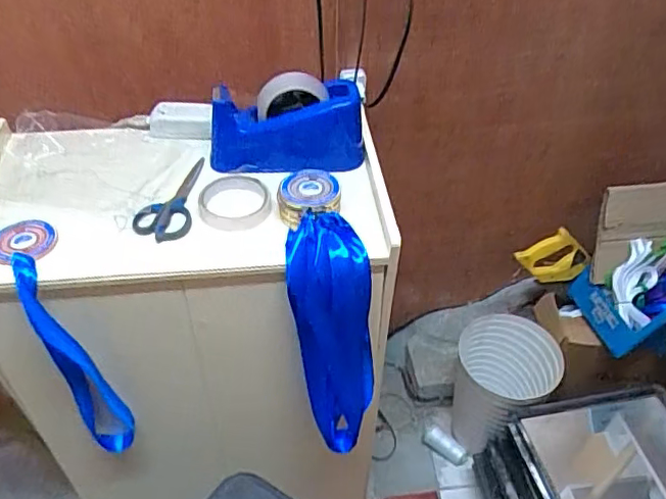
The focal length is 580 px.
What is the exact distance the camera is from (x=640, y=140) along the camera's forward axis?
53.38 inches

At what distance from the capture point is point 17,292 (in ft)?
2.219

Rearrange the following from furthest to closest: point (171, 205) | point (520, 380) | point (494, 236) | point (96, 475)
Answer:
point (494, 236), point (520, 380), point (96, 475), point (171, 205)

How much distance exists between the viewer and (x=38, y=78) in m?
1.162

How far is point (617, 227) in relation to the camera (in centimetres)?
118.9

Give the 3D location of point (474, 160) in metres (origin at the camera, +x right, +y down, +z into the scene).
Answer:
(0.305, -0.190, 1.254)

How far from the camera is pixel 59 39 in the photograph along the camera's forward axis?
1.119 metres

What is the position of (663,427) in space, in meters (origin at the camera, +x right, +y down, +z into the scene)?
(0.669, 0.360, 1.145)

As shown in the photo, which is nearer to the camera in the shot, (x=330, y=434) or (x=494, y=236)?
(x=330, y=434)

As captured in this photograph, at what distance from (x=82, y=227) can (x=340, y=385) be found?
0.401 meters

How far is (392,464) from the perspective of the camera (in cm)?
139.8

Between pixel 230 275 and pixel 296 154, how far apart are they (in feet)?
0.742

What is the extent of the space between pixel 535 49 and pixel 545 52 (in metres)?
0.035

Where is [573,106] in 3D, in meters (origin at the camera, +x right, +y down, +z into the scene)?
(0.527, -0.312, 1.274)

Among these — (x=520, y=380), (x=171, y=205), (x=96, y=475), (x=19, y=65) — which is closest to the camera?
(x=171, y=205)

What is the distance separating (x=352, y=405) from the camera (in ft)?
2.729

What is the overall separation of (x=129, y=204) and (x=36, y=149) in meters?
0.219

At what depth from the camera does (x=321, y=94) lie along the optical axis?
79.5 centimetres

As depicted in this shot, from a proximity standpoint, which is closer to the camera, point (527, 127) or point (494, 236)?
point (527, 127)

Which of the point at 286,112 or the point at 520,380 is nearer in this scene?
the point at 286,112

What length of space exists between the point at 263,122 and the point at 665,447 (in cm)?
101.3

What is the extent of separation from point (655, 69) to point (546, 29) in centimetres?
34.8

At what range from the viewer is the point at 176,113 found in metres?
0.902
